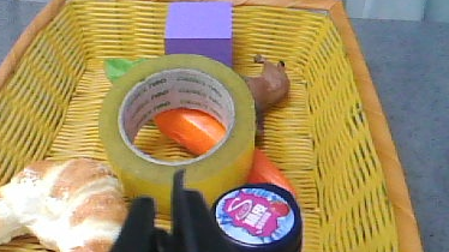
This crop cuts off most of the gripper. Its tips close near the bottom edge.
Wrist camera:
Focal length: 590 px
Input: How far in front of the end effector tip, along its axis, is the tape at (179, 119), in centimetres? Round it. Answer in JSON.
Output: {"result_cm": 33}
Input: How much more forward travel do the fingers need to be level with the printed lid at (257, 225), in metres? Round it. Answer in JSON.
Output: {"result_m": 0.16}
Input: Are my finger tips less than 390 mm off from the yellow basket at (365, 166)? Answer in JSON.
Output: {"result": true}
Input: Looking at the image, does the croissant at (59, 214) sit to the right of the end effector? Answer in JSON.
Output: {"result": false}
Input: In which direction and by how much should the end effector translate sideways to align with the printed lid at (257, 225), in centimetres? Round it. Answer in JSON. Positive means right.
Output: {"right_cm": 5}
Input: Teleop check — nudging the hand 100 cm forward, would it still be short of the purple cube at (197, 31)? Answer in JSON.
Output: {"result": false}
